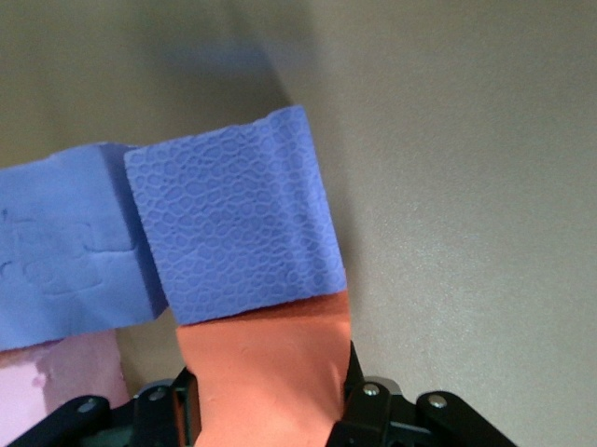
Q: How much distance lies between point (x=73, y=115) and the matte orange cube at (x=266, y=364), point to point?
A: I get 0.149 m.
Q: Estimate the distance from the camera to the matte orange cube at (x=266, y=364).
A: It's about 0.119 m away.
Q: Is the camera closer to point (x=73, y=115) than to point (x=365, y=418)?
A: No
